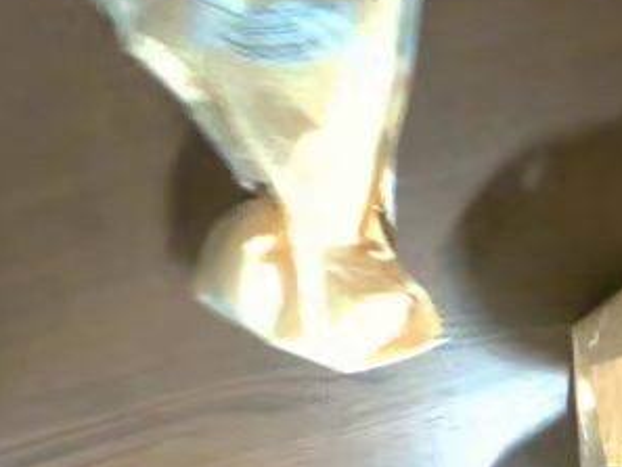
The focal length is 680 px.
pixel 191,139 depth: 12.7 inches
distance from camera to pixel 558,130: 13.5 inches
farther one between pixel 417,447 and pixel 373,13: pixel 417,447
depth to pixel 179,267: 13.0 inches
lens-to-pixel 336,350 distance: 11.5 inches
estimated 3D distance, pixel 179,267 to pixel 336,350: 3.6 inches
